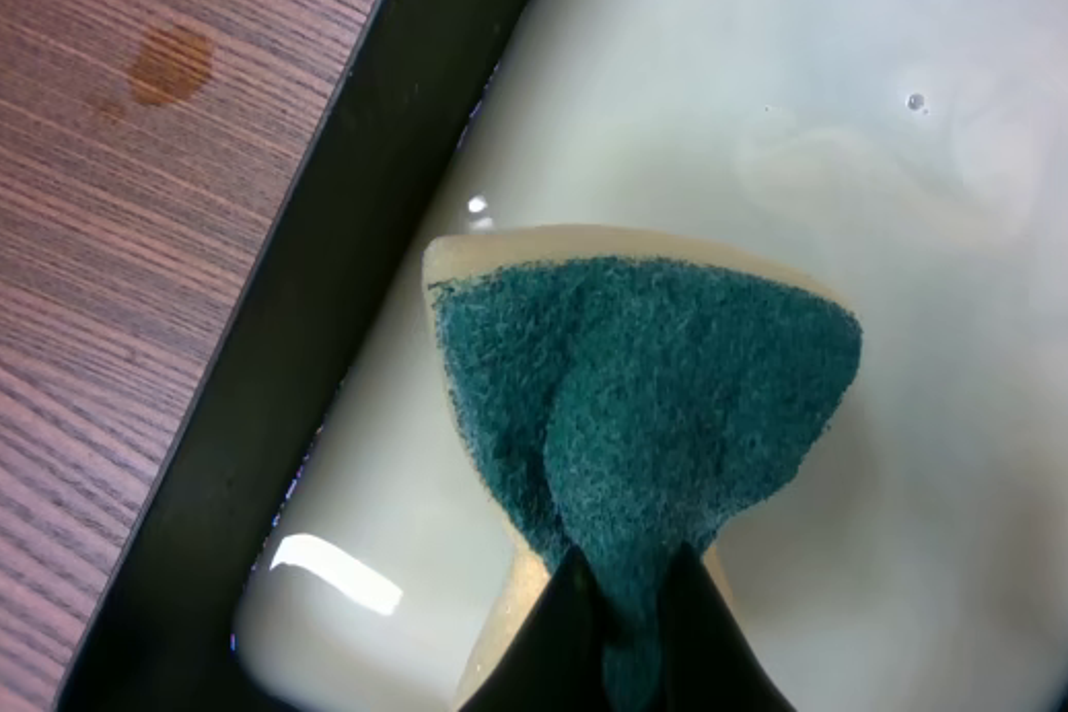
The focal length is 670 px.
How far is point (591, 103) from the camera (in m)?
0.138
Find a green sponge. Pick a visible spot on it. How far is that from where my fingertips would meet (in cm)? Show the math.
Where the fingertips would meet: at (628, 579), depth ≈ 9.5 cm
Green sponge: at (634, 406), depth ≈ 8.9 cm
Ahead = object depth - fingertip depth = 8.9 - 9.5 = -0.6 cm
Right of the fingertips ≈ 0.1 cm
Down from the fingertips ≈ -2.5 cm
Total distance = √(ahead² + right² + down²) = √((-0.6)² + 0.1² + (-2.5)²) = 2.6 cm
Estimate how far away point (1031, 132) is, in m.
0.135
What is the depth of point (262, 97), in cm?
14.2
